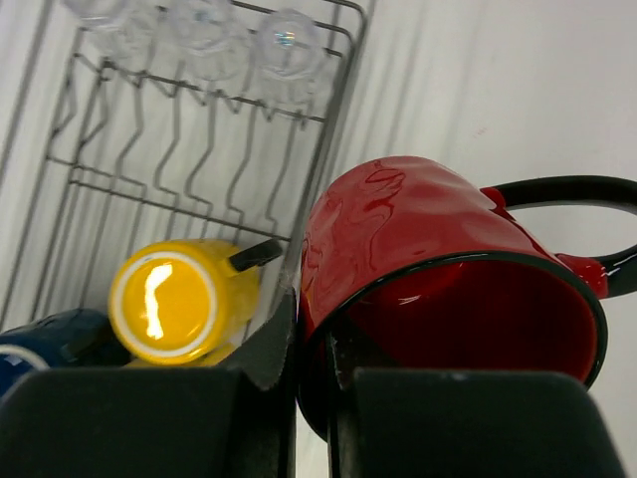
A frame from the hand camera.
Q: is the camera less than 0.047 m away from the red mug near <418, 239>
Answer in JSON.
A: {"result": false}
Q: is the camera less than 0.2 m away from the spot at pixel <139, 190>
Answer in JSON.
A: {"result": false}
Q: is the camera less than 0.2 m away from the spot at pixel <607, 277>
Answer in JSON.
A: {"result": true}
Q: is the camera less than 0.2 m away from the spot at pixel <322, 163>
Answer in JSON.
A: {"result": false}
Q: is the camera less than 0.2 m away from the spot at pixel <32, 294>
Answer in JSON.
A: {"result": false}
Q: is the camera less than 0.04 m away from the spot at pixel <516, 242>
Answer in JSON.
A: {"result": false}
